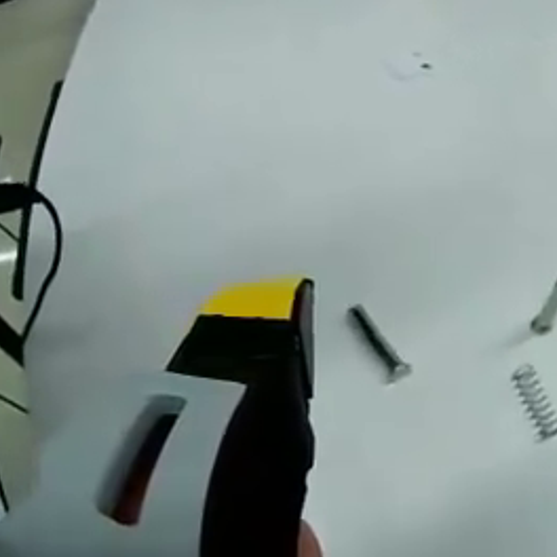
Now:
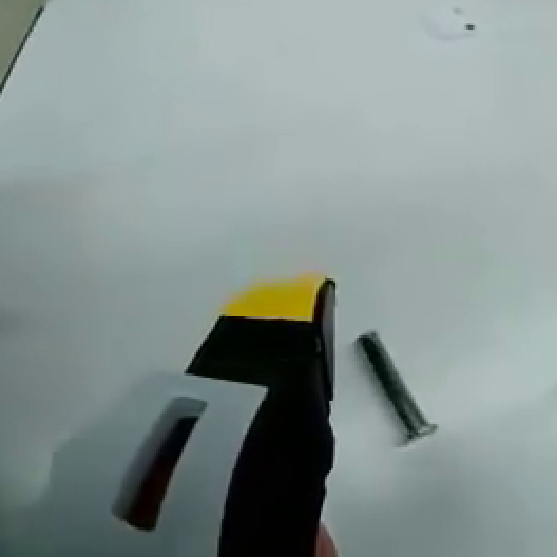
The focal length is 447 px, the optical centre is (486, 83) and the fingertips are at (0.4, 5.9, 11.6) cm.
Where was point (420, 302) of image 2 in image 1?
[394, 285]
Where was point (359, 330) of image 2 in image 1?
[347, 305]
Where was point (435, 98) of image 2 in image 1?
[401, 129]
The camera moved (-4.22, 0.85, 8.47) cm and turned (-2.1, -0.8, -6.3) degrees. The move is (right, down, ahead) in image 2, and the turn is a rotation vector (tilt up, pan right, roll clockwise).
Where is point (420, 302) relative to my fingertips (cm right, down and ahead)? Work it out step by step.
Same point in image 1: (394, 285)
Lens distortion: large, but it mostly cancels out here
Without the rotation = (394, 285) rotated by (2.1, 0.8, 6.3) degrees = (382, 254)
Shift in y = 254 − 302 = -48 px
Pixels from centre = 254 − 83 = 171 px
Depth = (focal length × move down − pixels from centre × move ahead) / shift = (447 × 0.85 − 171 × 8.47) / (-48) = (379.95 − 1448.37) / (-48) = -1068.42 / (-48) = 22.3 cm
Right of the camera ≈ -3.6 cm
Down from the camera ≈ 12.1 cm
Offset = (right, down, depth) − fingertips = (-3.6, 12.1, 22.3) − (0.4, 5.9, 11.6) = (-4.0, 6.2, 10.7) cm
Between the fingers? no
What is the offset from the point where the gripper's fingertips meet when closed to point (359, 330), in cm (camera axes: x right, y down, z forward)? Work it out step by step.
Same point in image 1: (347, 305)
Lens distortion: large, but it mostly cancels out here
Without the rotation = (347, 305) rotated by (2.1, 0.8, 6.3) degrees = (334, 268)
Shift in y = 268 − 330 = -62 px
Pixels from centre = 268 − 83 = 185 px
Depth = (focal length × move down − pixels from centre × move ahead) / shift = (447 × 0.85 − 185 × 8.47) / (-62) = (379.95 − 1566.95) / (-62) = -1187 / (-62) = 19.1 cm
Right of the camera ≈ -6.3 cm
Down from the camera ≈ 12.2 cm
Offset = (right, down, depth) − fingertips = (-6.3, 12.2, 19.1) − (0.4, 5.9, 11.6) = (-6.7, 6.3, 7.5) cm
Between the fingers? no
